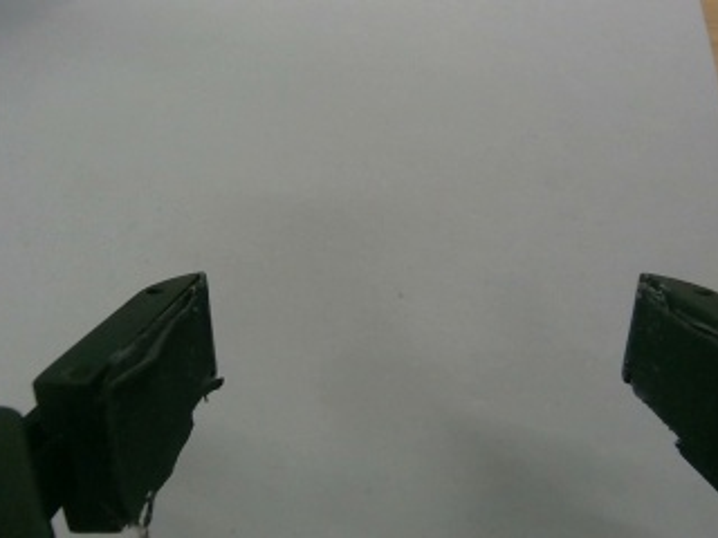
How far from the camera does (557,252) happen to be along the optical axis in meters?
0.164

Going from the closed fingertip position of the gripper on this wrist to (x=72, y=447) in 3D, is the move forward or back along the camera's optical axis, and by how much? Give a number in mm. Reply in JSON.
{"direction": "back", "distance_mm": 49}

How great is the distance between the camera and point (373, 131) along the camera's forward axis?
0.198 meters

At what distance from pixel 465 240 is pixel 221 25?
17.2cm

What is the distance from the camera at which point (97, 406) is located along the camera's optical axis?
6.2 cm

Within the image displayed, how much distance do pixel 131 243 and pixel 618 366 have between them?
16.0cm

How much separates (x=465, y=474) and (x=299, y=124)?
0.145 metres

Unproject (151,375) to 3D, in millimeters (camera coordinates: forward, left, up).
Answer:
(72, 30, -16)

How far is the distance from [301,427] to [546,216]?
111 millimetres

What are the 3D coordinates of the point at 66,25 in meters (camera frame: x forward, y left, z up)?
(0.244, 0.144, 0.120)

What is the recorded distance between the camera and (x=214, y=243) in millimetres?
167

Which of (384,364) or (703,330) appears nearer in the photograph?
(703,330)

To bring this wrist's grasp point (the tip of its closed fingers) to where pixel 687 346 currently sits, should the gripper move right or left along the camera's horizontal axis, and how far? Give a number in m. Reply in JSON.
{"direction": "right", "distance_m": 0.039}

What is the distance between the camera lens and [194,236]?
0.169m

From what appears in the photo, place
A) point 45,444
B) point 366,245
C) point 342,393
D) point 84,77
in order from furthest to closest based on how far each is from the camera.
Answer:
point 84,77, point 366,245, point 342,393, point 45,444

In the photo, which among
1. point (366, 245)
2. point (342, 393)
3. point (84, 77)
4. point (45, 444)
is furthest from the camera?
point (84, 77)

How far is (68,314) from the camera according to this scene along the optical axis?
5.98 inches

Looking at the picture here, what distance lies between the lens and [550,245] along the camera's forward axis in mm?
165

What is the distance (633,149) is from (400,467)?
155 mm

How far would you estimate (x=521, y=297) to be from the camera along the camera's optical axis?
154 millimetres

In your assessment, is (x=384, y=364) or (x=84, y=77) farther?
(x=84, y=77)

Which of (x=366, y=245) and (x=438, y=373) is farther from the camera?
(x=366, y=245)

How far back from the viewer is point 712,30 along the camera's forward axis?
0.273 metres

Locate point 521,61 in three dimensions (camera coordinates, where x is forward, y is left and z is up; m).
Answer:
(0.224, -0.076, 0.097)

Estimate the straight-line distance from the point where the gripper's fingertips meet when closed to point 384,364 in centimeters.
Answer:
3.7

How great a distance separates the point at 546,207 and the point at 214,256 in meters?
0.118

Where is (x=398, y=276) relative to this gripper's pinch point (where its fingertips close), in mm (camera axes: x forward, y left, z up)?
(47, 0, 4)
